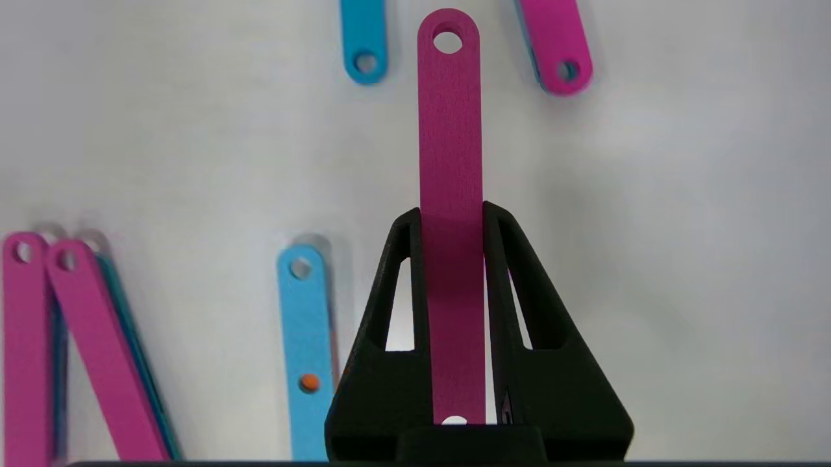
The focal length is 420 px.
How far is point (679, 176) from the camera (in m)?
0.18
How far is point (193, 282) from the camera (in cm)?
19.2
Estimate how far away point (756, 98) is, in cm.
17.5
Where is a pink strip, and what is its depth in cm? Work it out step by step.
Pixel: (450, 130)
Edges: (420, 216), (481, 215)
Apparent size = √((481 - 420)² + (216 - 215)²) = 61 px
Real size ≈ 1.8 cm
Distance = focal length · real size / apparent size = 420 · 1.8 / 61 = 12.4 cm
